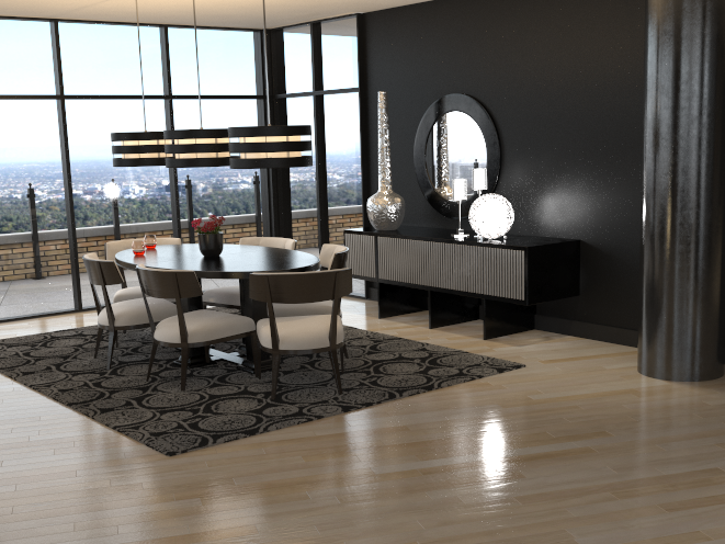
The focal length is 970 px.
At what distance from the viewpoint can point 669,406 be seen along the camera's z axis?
5586 mm

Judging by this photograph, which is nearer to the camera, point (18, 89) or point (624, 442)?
point (624, 442)

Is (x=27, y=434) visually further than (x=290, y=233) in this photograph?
No

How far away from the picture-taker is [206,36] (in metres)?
10.0

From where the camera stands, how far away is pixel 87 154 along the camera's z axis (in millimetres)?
9370

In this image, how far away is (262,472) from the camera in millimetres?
4699

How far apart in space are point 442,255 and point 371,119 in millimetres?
2052

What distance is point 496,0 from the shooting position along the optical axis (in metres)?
7.88

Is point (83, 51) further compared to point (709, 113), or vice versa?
point (83, 51)

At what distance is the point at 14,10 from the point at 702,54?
571 cm

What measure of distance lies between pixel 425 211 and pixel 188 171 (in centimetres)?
269

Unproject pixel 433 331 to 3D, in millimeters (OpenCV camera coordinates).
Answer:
(587, 493, 7936)

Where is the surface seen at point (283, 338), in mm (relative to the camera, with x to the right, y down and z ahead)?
(-487, 411, 5970)

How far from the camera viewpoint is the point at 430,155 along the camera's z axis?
8.67 m

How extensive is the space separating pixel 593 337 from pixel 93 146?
508 centimetres

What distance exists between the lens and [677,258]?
237 inches

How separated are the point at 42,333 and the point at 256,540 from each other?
4.97 meters

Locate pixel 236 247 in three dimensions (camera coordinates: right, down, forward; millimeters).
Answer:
(-988, -191, 7622)

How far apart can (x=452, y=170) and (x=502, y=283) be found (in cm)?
153

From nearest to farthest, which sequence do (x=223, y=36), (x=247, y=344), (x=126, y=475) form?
(x=126, y=475) < (x=247, y=344) < (x=223, y=36)

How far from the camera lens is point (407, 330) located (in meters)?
8.02

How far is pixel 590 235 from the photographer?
290 inches

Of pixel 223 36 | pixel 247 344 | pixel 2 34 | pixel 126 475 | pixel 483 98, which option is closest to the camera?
pixel 126 475
